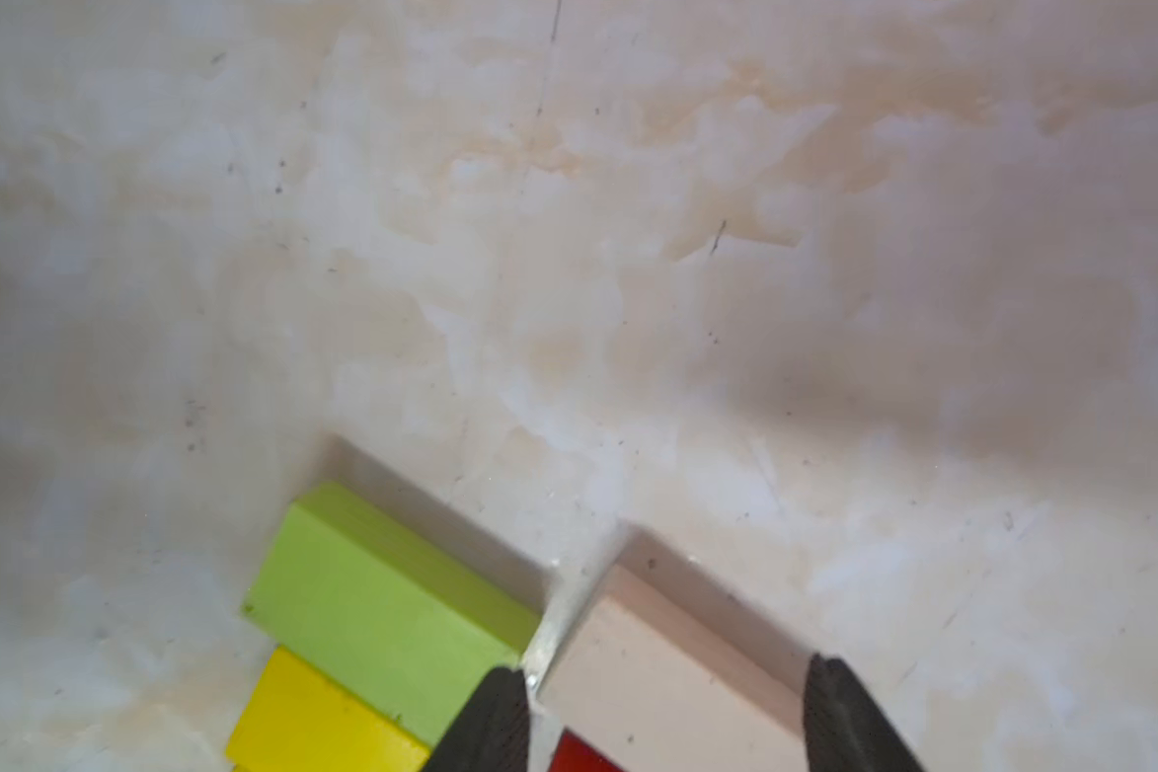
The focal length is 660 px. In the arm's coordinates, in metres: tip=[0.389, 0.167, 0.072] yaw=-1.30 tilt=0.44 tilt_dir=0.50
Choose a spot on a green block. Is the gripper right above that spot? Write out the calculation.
Green block: at (360, 597)
Where the gripper would land: (694, 548)
Gap right in the picture ≈ -0.073 m
Gap up in the picture ≈ -0.008 m
Picture right, in the arm's axes = (cos(yaw), sin(yaw)) = (cos(-1.30), sin(-1.30)) = (0.267, -0.964)
Picture up, in the arm's axes = (-sin(yaw), cos(yaw)) = (0.964, 0.267)
Move = gap right · picture right + gap up · picture up = -0.073 · (0.267, -0.964) + (-0.008) · (0.964, 0.267) = (-0.027, 0.068) m
New position = tip + move = (0.389, 0.167) + (-0.027, 0.068) = (0.362, 0.235) m
Distance to move = √((-0.027)² + 0.068²) = 0.073 m
Lined up (within 0.02 m)? 0.073 ≥ 0.02, so no
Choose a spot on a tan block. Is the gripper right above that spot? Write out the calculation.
Tan block: at (650, 687)
Where the gripper would land: (694, 548)
Gap right in the picture ≈ -0.008 m
Gap up in the picture ≈ -0.025 m
Picture right, in the arm's axes = (cos(yaw), sin(yaw)) = (cos(-1.30), sin(-1.30)) = (0.267, -0.964)
Picture up, in the arm's axes = (-sin(yaw), cos(yaw)) = (0.964, 0.267)
Move = gap right · picture right + gap up · picture up = -0.008 · (0.267, -0.964) + (-0.025) · (0.964, 0.267) = (-0.026, 0.001) m
New position = tip + move = (0.389, 0.167) + (-0.026, 0.001) = (0.363, 0.168) m
Distance to move = √((-0.026)² + 0.001²) = 0.026 m
Lined up (within 0.02 m)? 0.026 ≥ 0.02, so no
